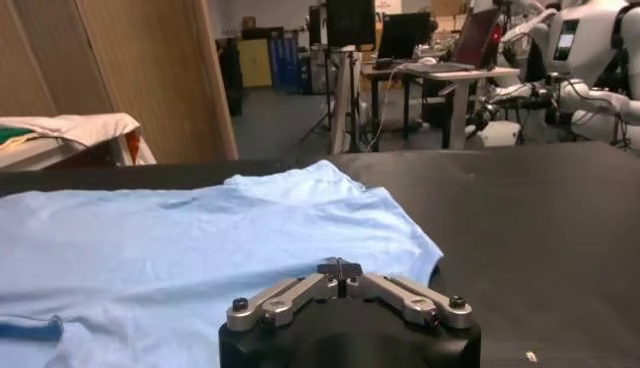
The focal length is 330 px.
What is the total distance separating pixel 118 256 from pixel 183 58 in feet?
5.550

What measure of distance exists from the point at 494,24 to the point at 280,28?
5579 mm

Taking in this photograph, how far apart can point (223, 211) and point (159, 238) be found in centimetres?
7.6

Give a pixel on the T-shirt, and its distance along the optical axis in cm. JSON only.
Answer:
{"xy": [201, 240], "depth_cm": 34.1}

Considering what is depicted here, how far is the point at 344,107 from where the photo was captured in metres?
2.380

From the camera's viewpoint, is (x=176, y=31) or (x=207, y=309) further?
(x=176, y=31)

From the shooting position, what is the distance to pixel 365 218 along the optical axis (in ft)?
1.127

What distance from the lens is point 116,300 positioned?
0.865 feet

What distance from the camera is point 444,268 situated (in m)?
0.277

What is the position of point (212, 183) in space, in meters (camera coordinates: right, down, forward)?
(-0.160, -0.009, 0.479)

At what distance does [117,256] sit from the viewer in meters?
0.325

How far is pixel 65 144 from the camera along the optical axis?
0.887 m

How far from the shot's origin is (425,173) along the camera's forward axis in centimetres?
45.4

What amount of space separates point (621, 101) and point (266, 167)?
54.03 inches

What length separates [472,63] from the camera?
1.453m

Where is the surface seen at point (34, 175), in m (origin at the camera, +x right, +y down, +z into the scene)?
(-0.510, -0.025, 0.578)

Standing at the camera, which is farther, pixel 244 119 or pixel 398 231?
pixel 244 119

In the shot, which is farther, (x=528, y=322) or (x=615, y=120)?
(x=615, y=120)
